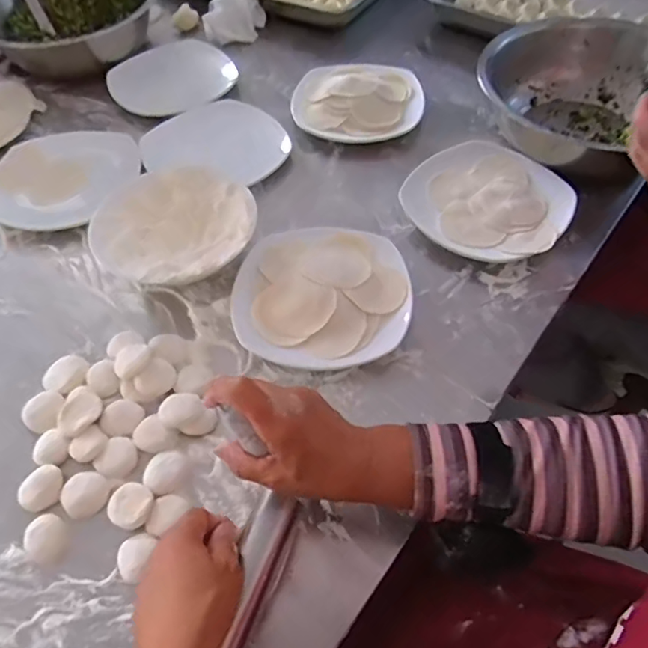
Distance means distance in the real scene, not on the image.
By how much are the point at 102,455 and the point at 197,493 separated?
94 mm

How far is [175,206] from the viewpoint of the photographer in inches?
23.69

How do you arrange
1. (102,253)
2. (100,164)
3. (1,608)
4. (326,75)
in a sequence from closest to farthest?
(1,608) < (102,253) < (100,164) < (326,75)

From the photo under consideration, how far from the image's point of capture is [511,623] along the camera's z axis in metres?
0.391

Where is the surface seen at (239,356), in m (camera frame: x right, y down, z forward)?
(-0.083, 0.032, 0.521)

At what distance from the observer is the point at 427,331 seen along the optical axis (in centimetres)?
53.8

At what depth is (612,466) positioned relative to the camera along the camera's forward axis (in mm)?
356

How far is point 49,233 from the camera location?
0.633 meters

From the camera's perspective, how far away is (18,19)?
2.908 feet

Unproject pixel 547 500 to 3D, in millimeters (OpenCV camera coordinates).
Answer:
(151, 119, 355)

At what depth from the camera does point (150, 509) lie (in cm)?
43.1

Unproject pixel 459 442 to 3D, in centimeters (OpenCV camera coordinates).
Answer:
(9.8, 8.6, 38.0)

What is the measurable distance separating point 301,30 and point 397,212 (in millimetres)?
478

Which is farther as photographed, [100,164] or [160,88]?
[160,88]

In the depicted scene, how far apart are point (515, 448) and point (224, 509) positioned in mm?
237

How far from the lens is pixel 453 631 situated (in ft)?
1.348

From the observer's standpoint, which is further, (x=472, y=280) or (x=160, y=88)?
(x=160, y=88)

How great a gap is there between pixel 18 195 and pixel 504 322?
1.932 feet

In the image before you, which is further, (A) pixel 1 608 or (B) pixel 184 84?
(B) pixel 184 84

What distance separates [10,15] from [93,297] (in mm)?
619

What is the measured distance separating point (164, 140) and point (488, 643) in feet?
2.369

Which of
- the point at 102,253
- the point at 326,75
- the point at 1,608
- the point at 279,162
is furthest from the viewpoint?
the point at 326,75

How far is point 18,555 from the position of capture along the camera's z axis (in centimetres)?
42.2
